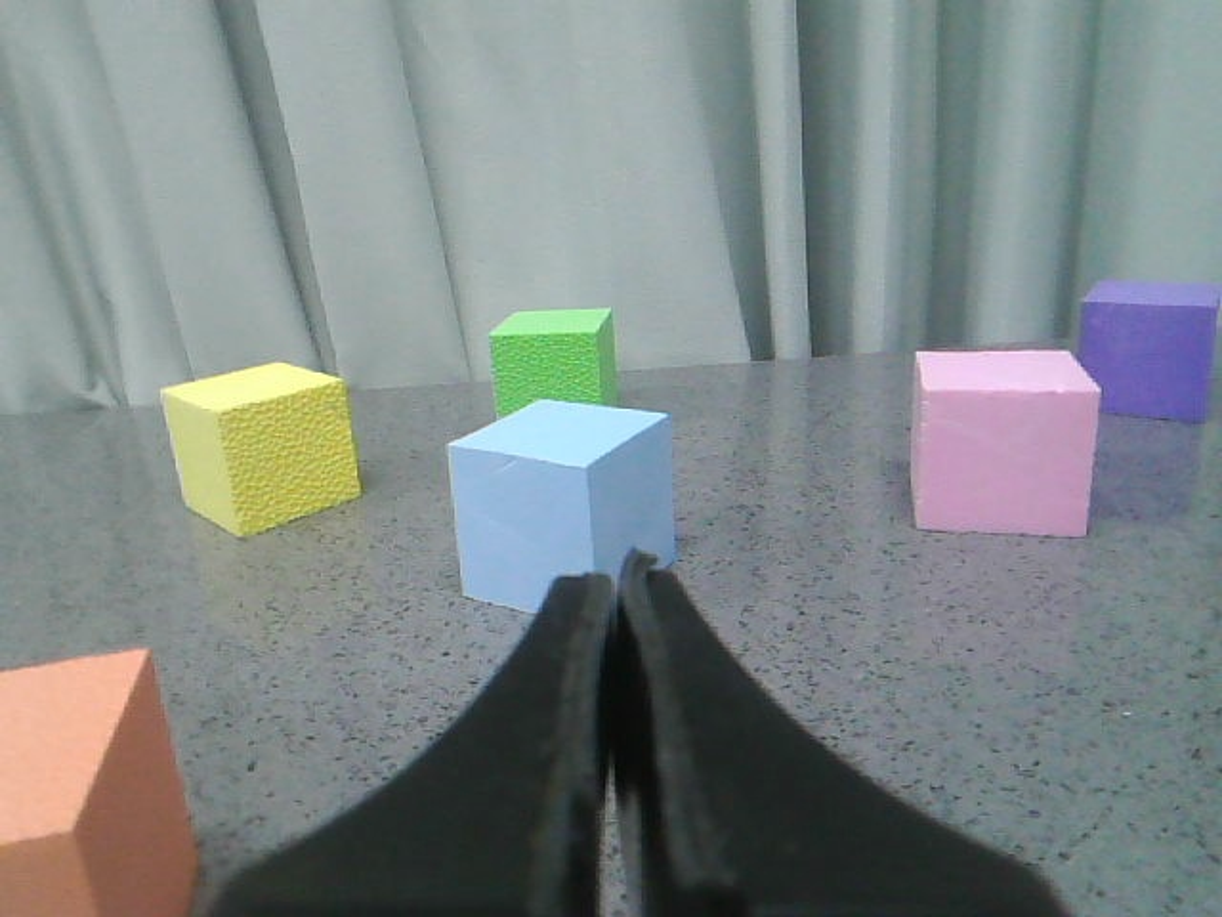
Which way do you tap the green foam cube at (x=554, y=354), left or right in this view, to close the gap between it and the pink cube at (x=1003, y=419)?
[A] right
[B] left
A
Scanning the photo from the right edge inward, does the pink cube at (x=1003, y=419) show up earlier than the orange cube at (x=96, y=822)?
[A] no
[B] yes
B
If the camera focused exactly on the orange cube at (x=96, y=822), would the pink cube at (x=1003, y=419) be blurred because it lies in front of the focus or behind the focus?
[A] behind the focus
[B] in front of the focus
A
If the two objects were actually the same size, which would look smaller in the image, the pink cube at (x=1003, y=419) or the orange cube at (x=96, y=822)?
[A] the orange cube
[B] the pink cube
B
Suppose the orange cube at (x=96, y=822) moved straight down the image without any sideways drift. Would it end up in the right half of the frame?
[A] no
[B] yes
A
